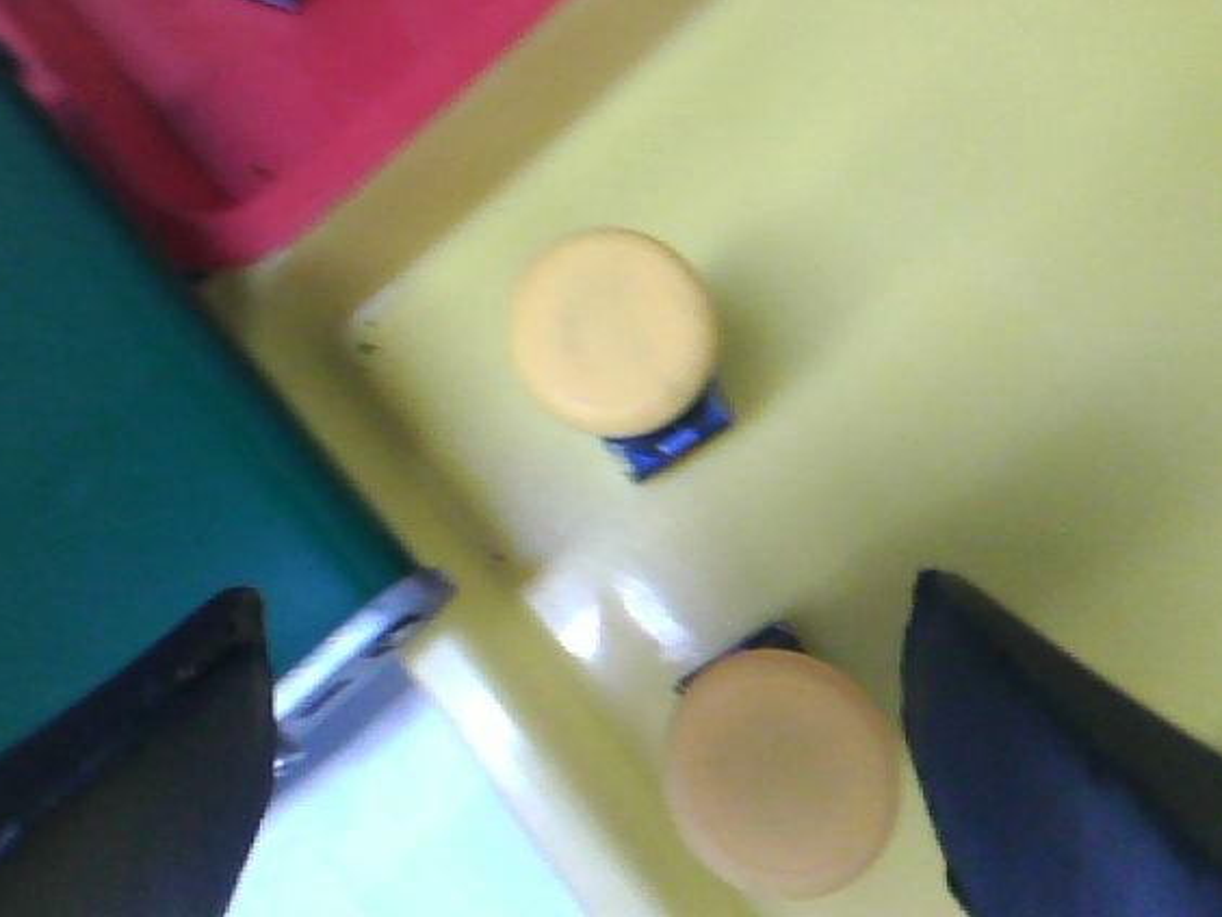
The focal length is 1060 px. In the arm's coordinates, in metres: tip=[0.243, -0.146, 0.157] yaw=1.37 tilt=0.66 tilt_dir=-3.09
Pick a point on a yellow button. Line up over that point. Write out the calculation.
Yellow button: at (616, 332)
Going straight down, the gripper lands at: (682, 667)
Offset right in the image ≈ -0.009 m
Offset up in the image ≈ 0.058 m
Image right, in the arm's axes = (cos(yaw), sin(yaw)) = (cos(1.37), sin(1.37)) = (0.199, 0.980)
Image up, in the arm's axes = (-sin(yaw), cos(yaw)) = (-0.980, 0.199)
Move = offset right × image right + offset up × image up = -0.009 × (0.199, 0.980) + 0.058 × (-0.980, 0.199) = (-0.059, 0.003) m
New position = tip + move = (0.243, -0.146) + (-0.059, 0.003) = (0.184, -0.143) m
Length of the move = √((-0.059)² + 0.003²) = 0.059 m
Lined up to begin with (within 0.02 m)? 0.059 ≥ 0.02, so no
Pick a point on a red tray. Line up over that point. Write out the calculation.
Red tray: at (230, 113)
Going straight down, the gripper lands at: (682, 667)
Offset right in the image ≈ -0.126 m
Offset up in the image ≈ 0.151 m
Image right, in the arm's axes = (cos(yaw), sin(yaw)) = (cos(1.37), sin(1.37)) = (0.199, 0.980)
Image up, in the arm's axes = (-sin(yaw), cos(yaw)) = (-0.980, 0.199)
Move = offset right × image right + offset up × image up = -0.126 × (0.199, 0.980) + 0.151 × (-0.980, 0.199) = (-0.173, -0.093) m
New position = tip + move = (0.243, -0.146) + (-0.173, -0.093) = (0.070, -0.239) m
Length of the move = √((-0.173)² + (-0.093)²) = 0.196 m
Lined up to begin with (within 0.02 m)? 0.196 ≥ 0.02, so no
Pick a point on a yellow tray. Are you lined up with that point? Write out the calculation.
Yellow tray: at (952, 126)
Going straight down, the gripper lands at: (682, 667)
Offset right in the image ≈ 0.064 m
Offset up in the image ≈ 0.128 m
Image right, in the arm's axes = (cos(yaw), sin(yaw)) = (cos(1.37), sin(1.37)) = (0.199, 0.980)
Image up, in the arm's axes = (-sin(yaw), cos(yaw)) = (-0.980, 0.199)
Move = offset right × image right + offset up × image up = 0.064 × (0.199, 0.980) + 0.128 × (-0.980, 0.199) = (-0.113, 0.088) m
New position = tip + move = (0.243, -0.146) + (-0.113, 0.088) = (0.130, -0.058) m
Length of the move = √((-0.113)² + 0.088²) = 0.143 m
Lined up (within 0.02 m)? 0.143 ≥ 0.02, so no
